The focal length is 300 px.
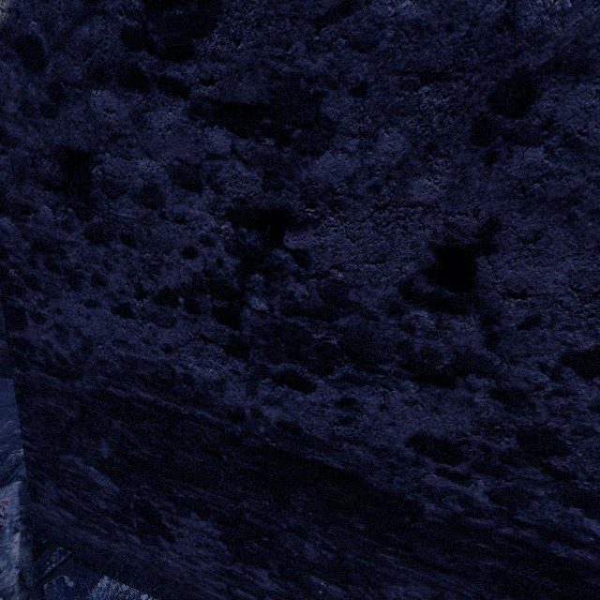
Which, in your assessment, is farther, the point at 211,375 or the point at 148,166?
the point at 211,375

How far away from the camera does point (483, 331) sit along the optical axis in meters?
1.45

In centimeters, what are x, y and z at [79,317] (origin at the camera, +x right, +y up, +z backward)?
(-162, -13, -220)

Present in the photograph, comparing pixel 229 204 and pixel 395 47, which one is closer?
pixel 395 47

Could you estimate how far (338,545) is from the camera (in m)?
2.11

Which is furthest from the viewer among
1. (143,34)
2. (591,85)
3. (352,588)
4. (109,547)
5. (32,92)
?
(109,547)

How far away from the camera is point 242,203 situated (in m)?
1.62

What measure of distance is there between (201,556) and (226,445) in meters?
1.30

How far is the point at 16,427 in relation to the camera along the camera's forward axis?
4.60 meters

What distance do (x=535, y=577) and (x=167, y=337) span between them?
269 cm

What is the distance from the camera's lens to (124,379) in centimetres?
223

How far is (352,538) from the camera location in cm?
206

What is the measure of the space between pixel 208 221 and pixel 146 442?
1810 millimetres

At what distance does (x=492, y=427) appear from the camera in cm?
158

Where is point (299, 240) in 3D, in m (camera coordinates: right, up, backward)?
(0.00, 0.31, -1.58)

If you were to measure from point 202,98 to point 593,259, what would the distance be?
1.96 meters

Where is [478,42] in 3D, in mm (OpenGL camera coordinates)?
(701, 1010, -1178)

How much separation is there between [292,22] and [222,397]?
81.2 inches

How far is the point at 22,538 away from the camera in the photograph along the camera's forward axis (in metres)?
2.97

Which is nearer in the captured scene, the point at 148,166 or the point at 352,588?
the point at 148,166

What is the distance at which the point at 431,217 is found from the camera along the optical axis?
54.4 inches

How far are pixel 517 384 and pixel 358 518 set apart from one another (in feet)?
4.42

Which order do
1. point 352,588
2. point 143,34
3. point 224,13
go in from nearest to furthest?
point 224,13, point 143,34, point 352,588
